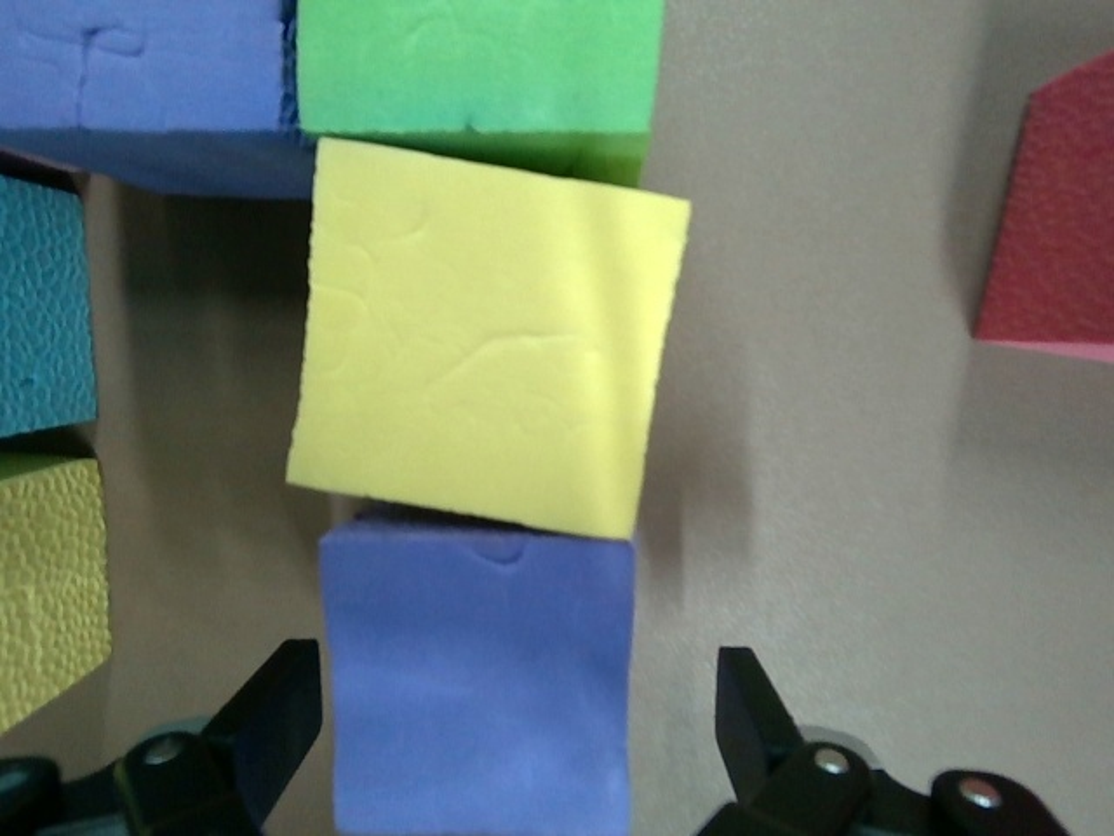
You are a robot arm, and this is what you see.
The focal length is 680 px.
the yellow block at <484, 330> grip opening - 5.9 cm.
depth at the sky blue block at <481, 640> - 12.4 cm.
measured depth of the yellow block at <484, 330> - 11.3 cm.
